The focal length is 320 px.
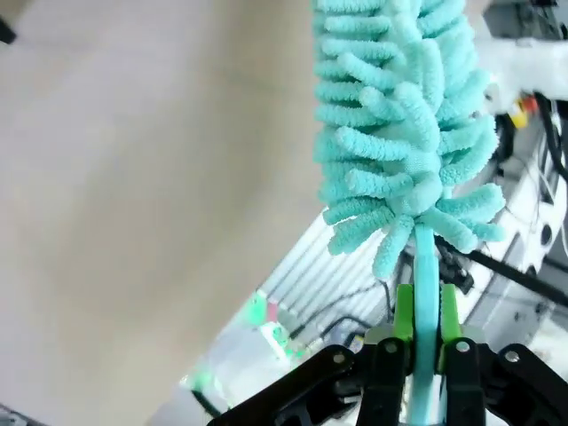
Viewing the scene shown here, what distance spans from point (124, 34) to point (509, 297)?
52.03 inches

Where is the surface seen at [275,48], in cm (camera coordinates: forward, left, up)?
(30.8, 1.6, 19.5)

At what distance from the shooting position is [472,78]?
0.12 metres

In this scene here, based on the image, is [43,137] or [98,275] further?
[98,275]

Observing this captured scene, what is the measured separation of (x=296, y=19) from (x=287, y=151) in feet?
0.51

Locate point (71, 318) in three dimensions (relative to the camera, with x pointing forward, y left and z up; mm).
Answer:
(252, 212, -86)

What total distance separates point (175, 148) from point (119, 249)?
108 mm

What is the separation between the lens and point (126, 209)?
264 mm

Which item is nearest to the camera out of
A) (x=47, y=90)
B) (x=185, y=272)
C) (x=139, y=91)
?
(x=47, y=90)

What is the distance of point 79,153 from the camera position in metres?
0.23

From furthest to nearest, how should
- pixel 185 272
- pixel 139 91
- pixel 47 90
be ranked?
pixel 185 272 > pixel 139 91 > pixel 47 90

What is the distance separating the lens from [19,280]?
0.695 feet

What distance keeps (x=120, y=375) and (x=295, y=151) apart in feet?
1.08

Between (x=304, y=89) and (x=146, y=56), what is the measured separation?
182 mm

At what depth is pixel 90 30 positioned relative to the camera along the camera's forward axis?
0.640 feet

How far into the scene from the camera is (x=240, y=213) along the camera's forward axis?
1.119ft

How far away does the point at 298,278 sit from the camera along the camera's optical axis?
53.2 cm

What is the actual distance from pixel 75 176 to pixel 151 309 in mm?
155

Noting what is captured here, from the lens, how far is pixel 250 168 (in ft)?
1.10

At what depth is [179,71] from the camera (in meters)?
0.26

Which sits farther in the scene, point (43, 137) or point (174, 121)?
point (174, 121)

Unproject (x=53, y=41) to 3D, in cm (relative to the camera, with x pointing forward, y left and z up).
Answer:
(17.8, 19.5, 15.5)
